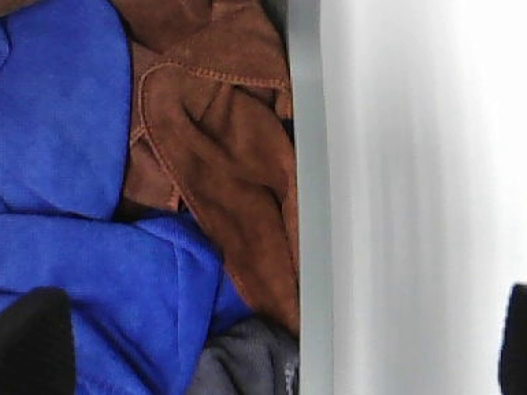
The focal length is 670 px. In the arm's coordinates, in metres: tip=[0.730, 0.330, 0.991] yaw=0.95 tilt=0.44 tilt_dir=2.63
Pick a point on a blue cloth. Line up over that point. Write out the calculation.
Blue cloth: pixel (17, 159)
Going straight down, the gripper lands at: (300, 253)
Gap right in the image ≈ -0.124 m
Gap up in the image ≈ 0.041 m
Image right, in the arm's axes = (cos(yaw), sin(yaw)) = (cos(0.95), sin(0.95)) = (0.582, 0.813)
Image up, in the arm's axes = (-sin(yaw), cos(yaw)) = (-0.813, 0.582)
Move = gap right × image right + gap up × image up = -0.124 × (0.582, 0.813) + 0.041 × (-0.813, 0.582) = (-0.106, -0.077) m
Target = tip + move = (0.730, 0.330) + (-0.106, -0.077) = (0.624, 0.253) m
Distance to move = √((-0.106)² + (-0.077)²) = 0.131 m
Lined up before the move (within 0.02 m)? 0.131 ≥ 0.02, so no
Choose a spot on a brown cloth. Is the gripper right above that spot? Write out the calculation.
Brown cloth: pixel (208, 91)
Going straight down, the gripper lands at: (300, 253)
Gap right in the image ≈ -0.043 m
Gap up in the image ≈ 0.074 m
Image right, in the arm's axes = (cos(yaw), sin(yaw)) = (cos(0.95), sin(0.95)) = (0.582, 0.813)
Image up, in the arm's axes = (-sin(yaw), cos(yaw)) = (-0.813, 0.582)
Move = gap right × image right + gap up × image up = -0.043 × (0.582, 0.813) + 0.074 × (-0.813, 0.582) = (-0.085, 0.008) m
Target = tip + move = (0.730, 0.330) + (-0.085, 0.008) = (0.645, 0.338) m
Distance to move = √((-0.085)² + 0.008²) = 0.085 m
Lined up (within 0.02 m)? 0.085 ≥ 0.02, so no
